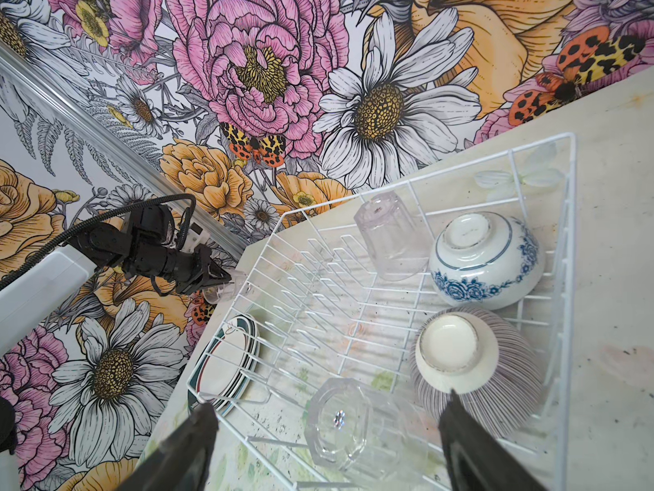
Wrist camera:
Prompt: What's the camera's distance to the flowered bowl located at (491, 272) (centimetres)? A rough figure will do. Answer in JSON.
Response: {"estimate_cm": 27}

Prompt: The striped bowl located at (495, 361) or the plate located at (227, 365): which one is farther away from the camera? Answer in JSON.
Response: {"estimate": "plate"}

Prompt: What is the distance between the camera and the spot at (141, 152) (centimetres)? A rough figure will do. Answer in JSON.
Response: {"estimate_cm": 77}

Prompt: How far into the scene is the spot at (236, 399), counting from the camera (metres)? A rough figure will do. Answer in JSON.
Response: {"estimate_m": 0.47}

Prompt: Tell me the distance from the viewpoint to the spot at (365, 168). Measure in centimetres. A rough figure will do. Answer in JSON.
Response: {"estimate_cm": 61}

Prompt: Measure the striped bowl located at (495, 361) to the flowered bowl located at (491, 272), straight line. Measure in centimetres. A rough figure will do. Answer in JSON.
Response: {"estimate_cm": 8}

